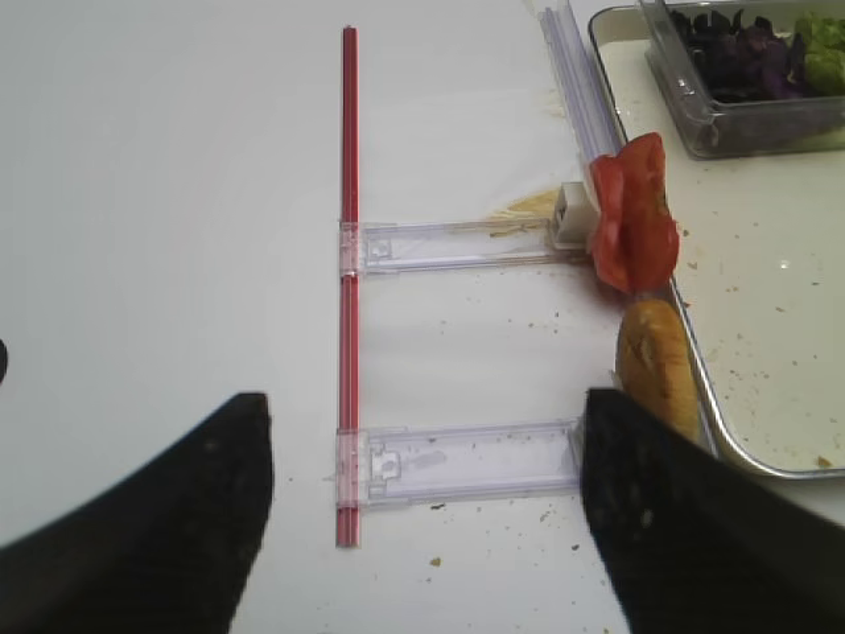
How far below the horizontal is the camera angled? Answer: 59°.
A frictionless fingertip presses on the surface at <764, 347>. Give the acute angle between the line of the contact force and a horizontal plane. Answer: 90°.
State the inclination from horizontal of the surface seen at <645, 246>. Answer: 70°.
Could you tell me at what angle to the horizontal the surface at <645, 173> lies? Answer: 45°.
